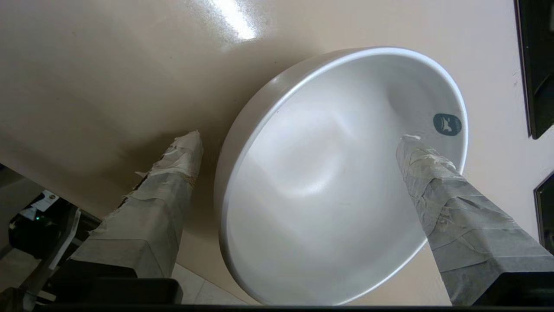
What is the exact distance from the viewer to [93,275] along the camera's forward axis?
0.226ft

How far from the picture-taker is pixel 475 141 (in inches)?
10.29

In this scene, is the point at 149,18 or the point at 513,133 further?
the point at 513,133

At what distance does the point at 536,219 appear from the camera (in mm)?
396

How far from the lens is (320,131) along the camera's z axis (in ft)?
0.511

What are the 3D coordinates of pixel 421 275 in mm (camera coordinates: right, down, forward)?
(169, 134, 325)

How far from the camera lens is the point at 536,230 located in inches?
16.19

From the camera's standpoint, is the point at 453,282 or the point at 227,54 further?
the point at 227,54

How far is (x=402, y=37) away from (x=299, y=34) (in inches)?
2.96

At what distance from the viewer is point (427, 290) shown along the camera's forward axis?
1.139ft

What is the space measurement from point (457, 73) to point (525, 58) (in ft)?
0.265

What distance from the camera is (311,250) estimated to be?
15.0cm

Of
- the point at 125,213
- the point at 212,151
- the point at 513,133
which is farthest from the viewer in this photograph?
the point at 513,133

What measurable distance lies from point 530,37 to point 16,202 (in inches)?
39.53

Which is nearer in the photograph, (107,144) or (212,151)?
(107,144)

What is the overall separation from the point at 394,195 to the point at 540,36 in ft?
0.695

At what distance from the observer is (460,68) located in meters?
0.214

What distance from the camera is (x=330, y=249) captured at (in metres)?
0.153

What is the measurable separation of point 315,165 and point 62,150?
0.123m

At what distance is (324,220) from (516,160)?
0.283m

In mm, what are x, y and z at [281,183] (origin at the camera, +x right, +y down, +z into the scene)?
(3, 13, 155)

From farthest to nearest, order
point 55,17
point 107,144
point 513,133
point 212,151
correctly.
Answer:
point 513,133 > point 212,151 > point 107,144 > point 55,17

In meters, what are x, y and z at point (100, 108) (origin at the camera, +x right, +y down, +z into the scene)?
(-0.079, -0.023, 0.126)
